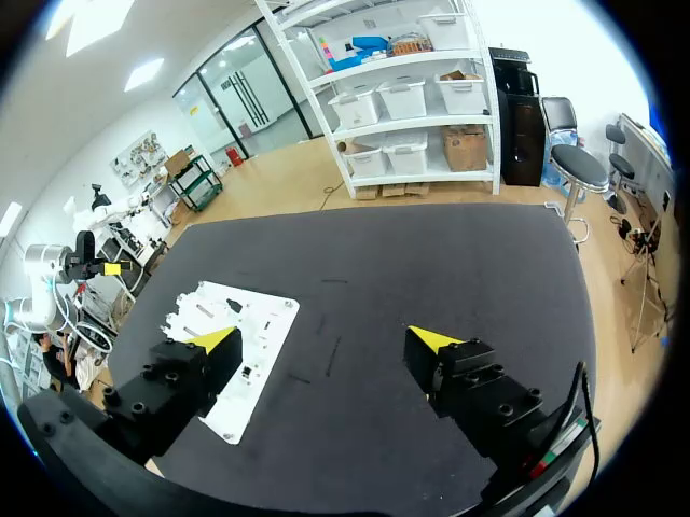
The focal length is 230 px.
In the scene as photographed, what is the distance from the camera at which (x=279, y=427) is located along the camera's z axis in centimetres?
22.9

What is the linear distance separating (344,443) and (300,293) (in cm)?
24.5

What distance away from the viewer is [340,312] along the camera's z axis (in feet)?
1.057

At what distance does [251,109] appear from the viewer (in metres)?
2.791

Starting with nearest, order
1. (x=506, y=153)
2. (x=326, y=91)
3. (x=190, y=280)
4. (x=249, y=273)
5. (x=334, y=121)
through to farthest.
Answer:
(x=249, y=273) → (x=190, y=280) → (x=506, y=153) → (x=326, y=91) → (x=334, y=121)

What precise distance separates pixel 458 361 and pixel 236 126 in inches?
155.60

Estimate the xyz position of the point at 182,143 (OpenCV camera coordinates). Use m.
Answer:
(-2.657, -1.920, 3.070)

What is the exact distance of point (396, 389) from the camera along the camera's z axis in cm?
22.2

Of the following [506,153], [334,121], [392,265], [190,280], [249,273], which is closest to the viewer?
[392,265]

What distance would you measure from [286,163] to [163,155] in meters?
1.532

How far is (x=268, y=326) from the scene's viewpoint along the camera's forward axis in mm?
314

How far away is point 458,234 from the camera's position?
330 mm

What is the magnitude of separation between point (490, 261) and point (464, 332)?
11.8 cm

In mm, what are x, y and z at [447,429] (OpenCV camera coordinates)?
(124, 191, 166)

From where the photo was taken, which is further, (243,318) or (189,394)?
(243,318)

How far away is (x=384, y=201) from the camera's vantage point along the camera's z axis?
5.078ft

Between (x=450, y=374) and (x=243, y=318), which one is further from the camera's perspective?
(x=243, y=318)

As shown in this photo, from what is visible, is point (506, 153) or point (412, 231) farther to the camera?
point (506, 153)

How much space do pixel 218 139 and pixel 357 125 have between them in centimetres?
317.9

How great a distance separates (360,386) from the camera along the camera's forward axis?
24.1 centimetres

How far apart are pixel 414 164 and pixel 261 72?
8.642 ft

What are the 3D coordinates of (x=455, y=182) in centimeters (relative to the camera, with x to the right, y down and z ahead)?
(85.3, -48.3, 137.4)

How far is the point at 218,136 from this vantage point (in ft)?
10.578
